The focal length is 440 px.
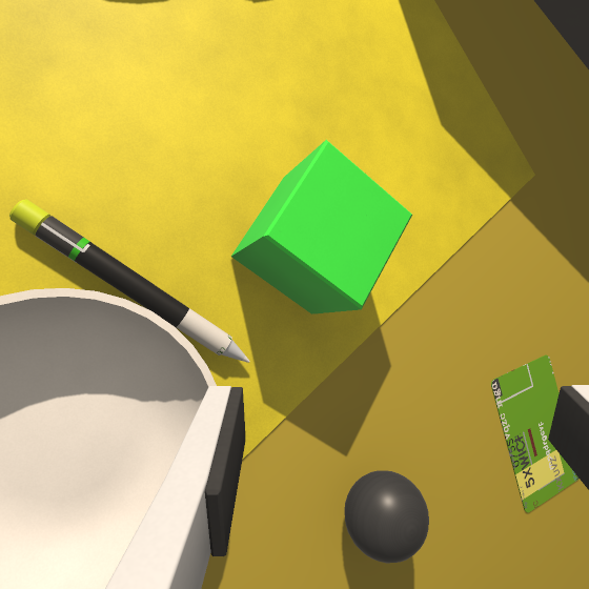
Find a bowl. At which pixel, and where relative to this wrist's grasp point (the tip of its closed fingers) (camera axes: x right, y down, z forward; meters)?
(85, 430), offset (-0.107, 0.030, 0.085)

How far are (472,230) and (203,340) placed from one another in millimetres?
180

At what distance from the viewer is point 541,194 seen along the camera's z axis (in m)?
0.303

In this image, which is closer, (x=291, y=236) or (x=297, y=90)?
(x=291, y=236)

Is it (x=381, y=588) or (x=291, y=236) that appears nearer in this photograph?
(x=291, y=236)

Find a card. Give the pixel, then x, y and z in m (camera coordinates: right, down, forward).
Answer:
[529, 430], at (0.149, 0.086, 0.280)

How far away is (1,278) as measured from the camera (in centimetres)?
17.6

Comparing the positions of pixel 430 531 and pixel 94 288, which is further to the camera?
pixel 430 531

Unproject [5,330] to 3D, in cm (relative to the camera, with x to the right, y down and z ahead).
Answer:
(-10.6, 1.3, 16.2)

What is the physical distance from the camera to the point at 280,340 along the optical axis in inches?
8.64

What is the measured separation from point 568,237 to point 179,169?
26.7cm

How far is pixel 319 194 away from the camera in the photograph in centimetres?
17.7

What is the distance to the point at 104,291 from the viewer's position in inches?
7.48

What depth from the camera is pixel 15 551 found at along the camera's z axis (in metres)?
0.164

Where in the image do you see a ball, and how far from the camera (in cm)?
(386,516), 19.5 cm

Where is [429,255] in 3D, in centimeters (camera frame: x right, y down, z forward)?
(7.9, -2.3, 26.0)

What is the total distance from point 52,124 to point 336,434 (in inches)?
7.67

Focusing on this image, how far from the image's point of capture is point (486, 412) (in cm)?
26.8

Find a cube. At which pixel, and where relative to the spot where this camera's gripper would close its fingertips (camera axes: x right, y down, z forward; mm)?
(324, 234), offset (-10, -50, 82)

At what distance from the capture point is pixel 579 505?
0.961 feet

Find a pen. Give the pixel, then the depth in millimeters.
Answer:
(123, 278), 184 millimeters

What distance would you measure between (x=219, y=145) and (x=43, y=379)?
0.130 meters
